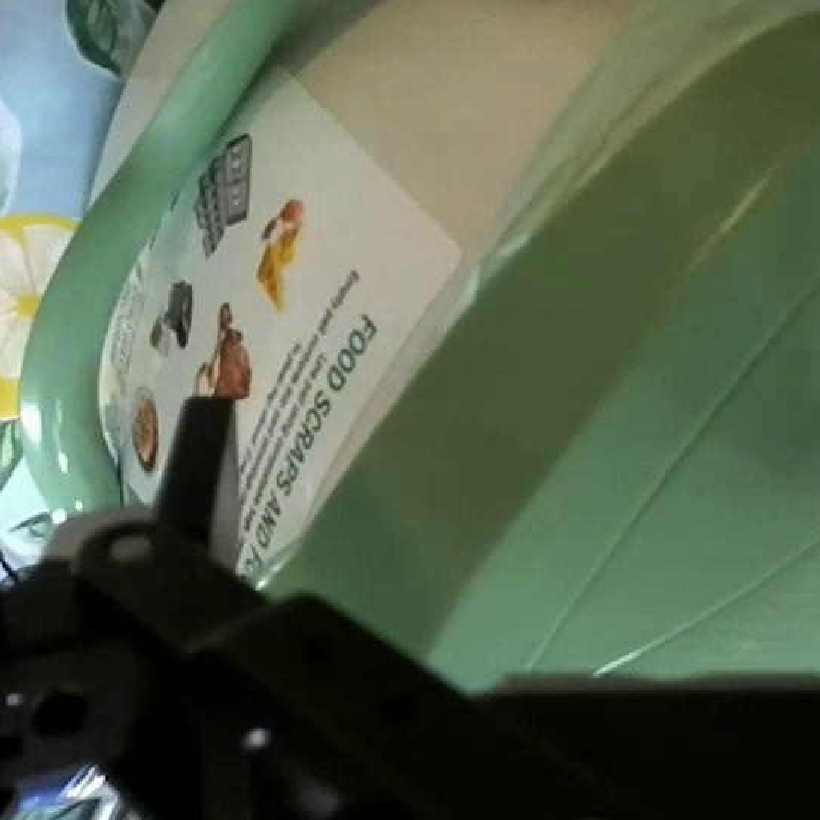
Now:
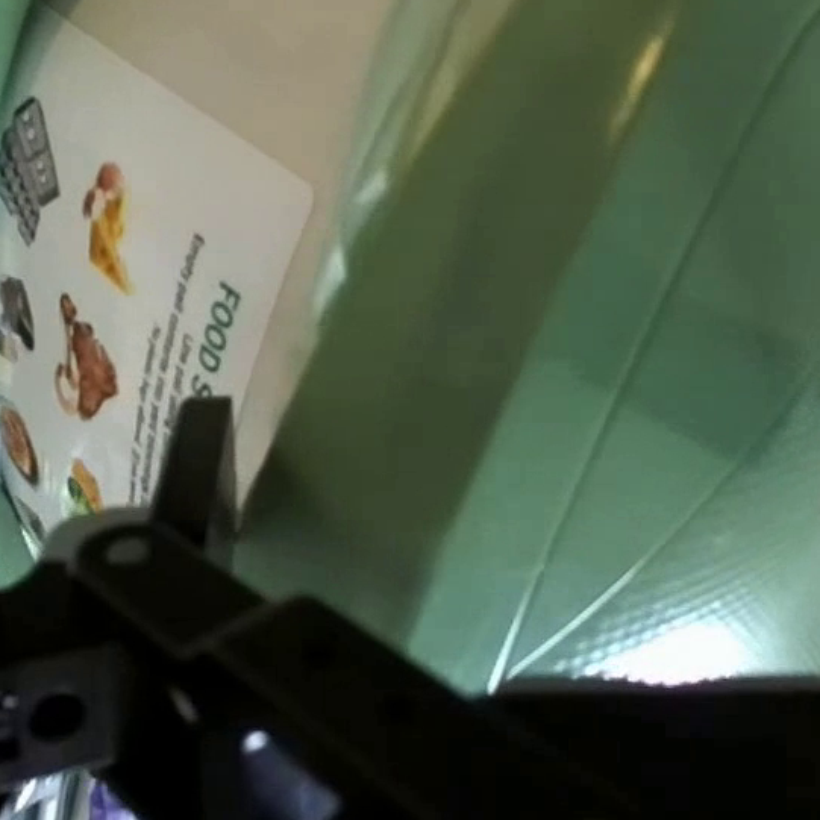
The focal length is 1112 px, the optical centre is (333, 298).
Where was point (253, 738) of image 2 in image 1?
on the gripper
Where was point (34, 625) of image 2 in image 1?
on the gripper
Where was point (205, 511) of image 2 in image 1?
on the gripper
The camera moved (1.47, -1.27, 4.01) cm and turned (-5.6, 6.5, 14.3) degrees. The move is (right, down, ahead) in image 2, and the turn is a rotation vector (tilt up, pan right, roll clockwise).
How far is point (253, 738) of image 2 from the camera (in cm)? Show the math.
Same point in image 1: it moves with the camera, so can't triangulate
Estimated depth ≈ 9.0 cm
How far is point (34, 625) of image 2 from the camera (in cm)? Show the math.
Same point in image 1: it moves with the camera, so can't triangulate
Estimated depth ≈ 11.2 cm
